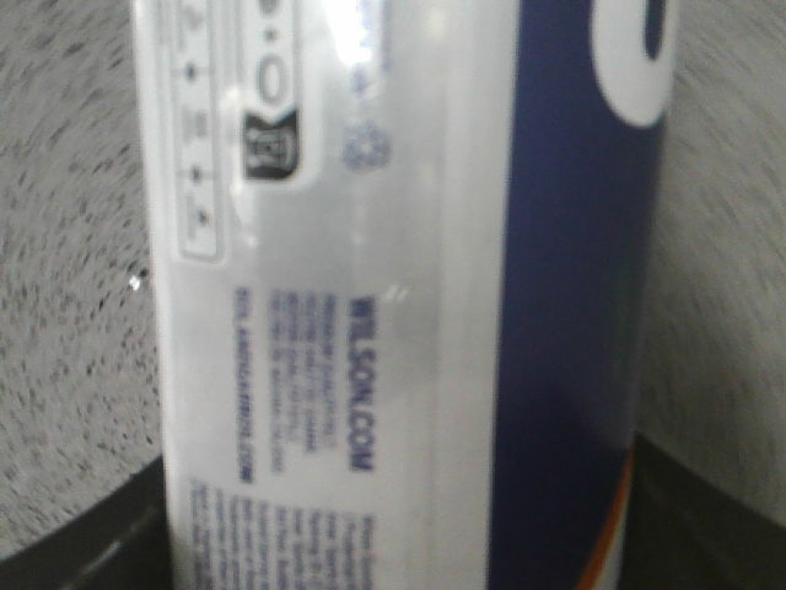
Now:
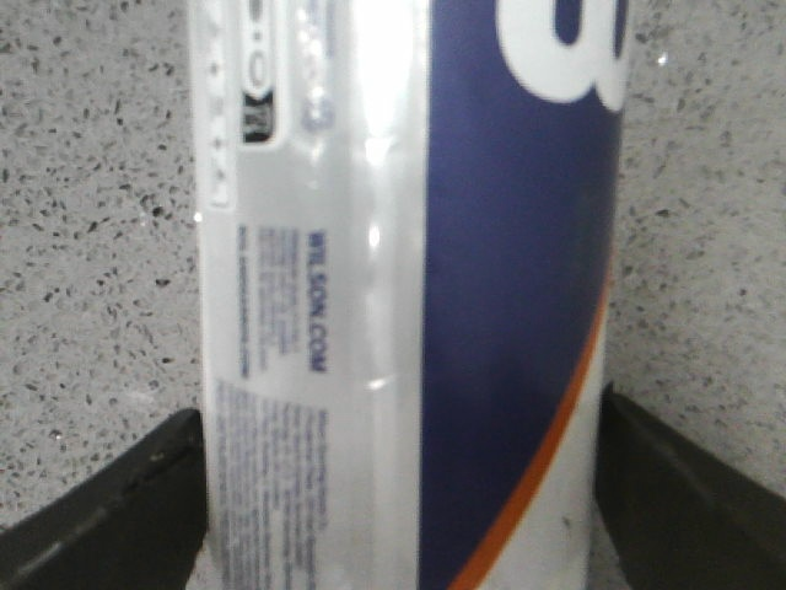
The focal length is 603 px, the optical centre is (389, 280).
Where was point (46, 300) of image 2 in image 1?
[87, 374]
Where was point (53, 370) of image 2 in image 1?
[113, 426]
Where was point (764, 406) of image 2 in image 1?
[695, 230]
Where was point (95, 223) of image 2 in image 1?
[99, 299]
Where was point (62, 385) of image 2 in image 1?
[124, 435]
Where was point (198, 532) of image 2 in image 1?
on the gripper
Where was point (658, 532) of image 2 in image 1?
on the gripper
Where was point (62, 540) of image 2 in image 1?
on the gripper
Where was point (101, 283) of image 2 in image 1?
[122, 344]
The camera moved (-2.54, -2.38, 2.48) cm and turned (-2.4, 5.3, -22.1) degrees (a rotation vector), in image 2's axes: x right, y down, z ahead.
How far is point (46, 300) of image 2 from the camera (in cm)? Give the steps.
Match in image 1: (87, 374)
Lens distortion: small
Corrected for the turn = (87, 374) rotated by (2.4, -5.3, 22.1) degrees = (6, 216)
Disparity in y = 216 − 300 = -84 px
Pixels from centre = 216 − 280 = -64 px
Depth = (focal length × move down − pixels from centre × move ahead) ÷ disparity = (603 × (-2.38) − (-64) × 2.48) ÷ (-84) = (-1435.14 − (-158.72)) ÷ (-84) = -1276.42 ÷ (-84) = 15.2 cm
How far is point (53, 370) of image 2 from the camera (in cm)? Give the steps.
Match in image 1: (113, 426)
Lens distortion: small
Corrected for the turn = (113, 426) rotated by (2.4, -5.3, 22.1) degrees = (13, 277)
Disparity in y = 277 − 370 = -93 px
Pixels from centre = 277 − 280 = -3 px
Depth = (focal length × move down − pixels from centre × move ahead) ÷ disparity = (603 × (-2.38) − (-3) × 2.48) ÷ (-93) = (-1435.14 − (-7.44)) ÷ (-93) = -1427.7 ÷ (-93) = 15.4 cm
